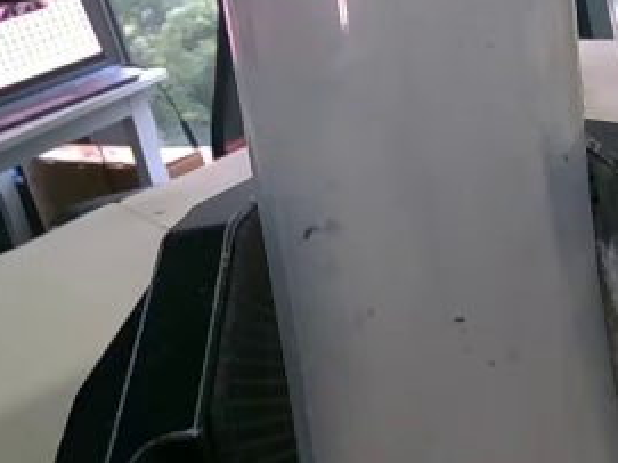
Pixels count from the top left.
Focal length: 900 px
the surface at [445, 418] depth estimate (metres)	0.08
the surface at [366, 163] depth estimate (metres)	0.08
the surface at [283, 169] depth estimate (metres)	0.08
